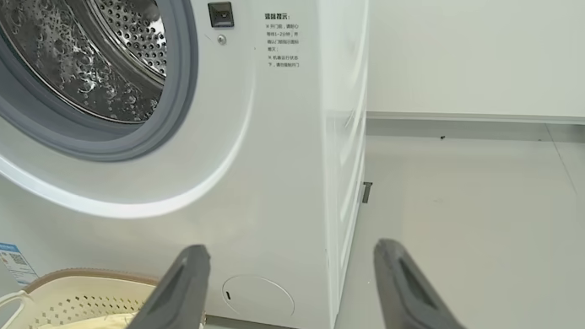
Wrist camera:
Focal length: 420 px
how far away is the spot at (285, 305) from the camera in this shot
Measure in centimetres.
=> 57.6 centimeters
Now find how far the spot at (475, 29) is from the spot at (285, 305). Measure in centimetres.
=> 73.1 centimeters
distance the spot at (517, 223) and the spot at (138, 129)
Measure in centimetres.
=> 70.4 centimeters
Work out how far the spot at (475, 29) is from the camera's viewpoint. Measure in centimetres.
=> 93.5 centimeters
Is the spot at (138, 129) less than 74 centimeters away from where the picture was taken? True or false?
=> true
Compute the depth of the spot at (271, 196) in camera coordinates. Measure in centimetres.
=> 46.9 centimeters
